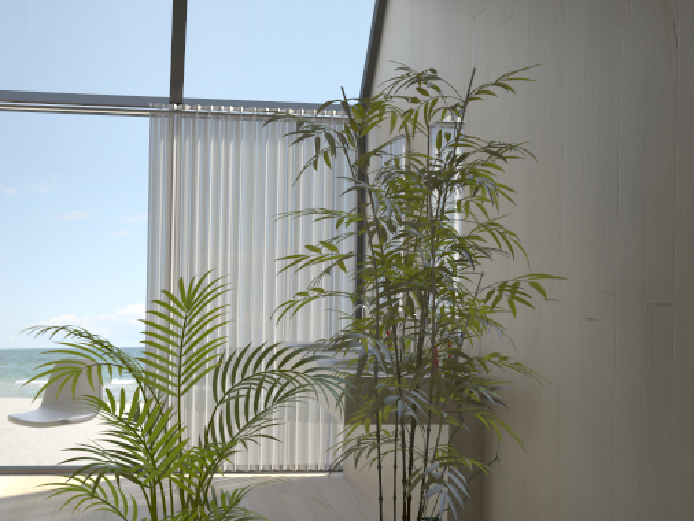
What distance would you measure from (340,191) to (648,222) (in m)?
3.98

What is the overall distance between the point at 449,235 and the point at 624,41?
0.72 metres

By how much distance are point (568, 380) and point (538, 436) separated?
34 cm

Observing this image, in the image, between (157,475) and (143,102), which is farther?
(143,102)

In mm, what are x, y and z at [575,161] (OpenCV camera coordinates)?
(685, -298, 3649)

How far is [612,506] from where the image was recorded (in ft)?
10.8

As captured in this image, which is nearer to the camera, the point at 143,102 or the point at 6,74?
the point at 143,102

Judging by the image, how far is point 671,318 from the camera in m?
2.96

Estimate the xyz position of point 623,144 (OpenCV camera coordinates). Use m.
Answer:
(0.75, -0.31, 3.28)

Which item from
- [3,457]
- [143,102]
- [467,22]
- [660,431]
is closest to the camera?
[660,431]

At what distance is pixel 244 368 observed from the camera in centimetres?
331

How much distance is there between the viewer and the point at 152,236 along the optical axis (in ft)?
22.4

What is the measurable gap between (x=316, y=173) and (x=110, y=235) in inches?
412

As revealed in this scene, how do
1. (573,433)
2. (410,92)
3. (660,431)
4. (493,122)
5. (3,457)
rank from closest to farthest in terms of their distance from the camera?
(660,431) → (573,433) → (493,122) → (410,92) → (3,457)

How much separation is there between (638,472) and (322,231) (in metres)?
4.01

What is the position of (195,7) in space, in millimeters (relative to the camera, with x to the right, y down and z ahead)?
(-2142, -3575, 17157)

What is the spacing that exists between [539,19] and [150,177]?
132 inches

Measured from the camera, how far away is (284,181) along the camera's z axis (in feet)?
22.8

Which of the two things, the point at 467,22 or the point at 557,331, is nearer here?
the point at 557,331

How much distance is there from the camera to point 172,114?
684 centimetres

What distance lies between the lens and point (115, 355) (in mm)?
3157

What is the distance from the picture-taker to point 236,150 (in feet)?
22.7

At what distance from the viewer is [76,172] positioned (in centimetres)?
1693
